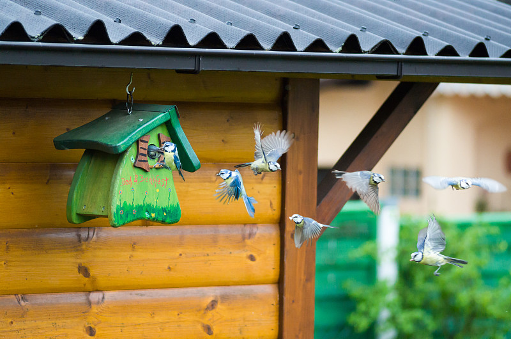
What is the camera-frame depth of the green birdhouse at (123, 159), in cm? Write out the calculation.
Edges: (55, 148), (193, 149)
Real size across the view ≈ 28.3 cm
Size in the image = √((193 - 55)² + (149 - 148)²) = 138 px
Focal length ≈ 2470 px
Distance from the camera = focal length · real size / size in the image = 2470 · 28.3 / 138 = 506.5 cm
